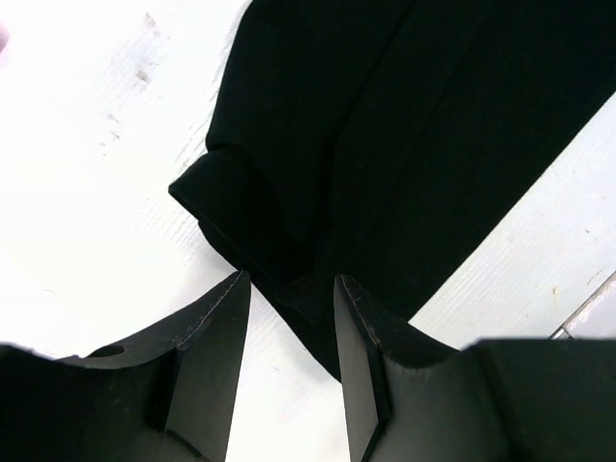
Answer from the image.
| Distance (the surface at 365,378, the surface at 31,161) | 23.3 cm |
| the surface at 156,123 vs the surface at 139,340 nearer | the surface at 139,340 |
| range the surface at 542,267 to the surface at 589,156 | 8.0 cm |
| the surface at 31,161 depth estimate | 22.1 cm |
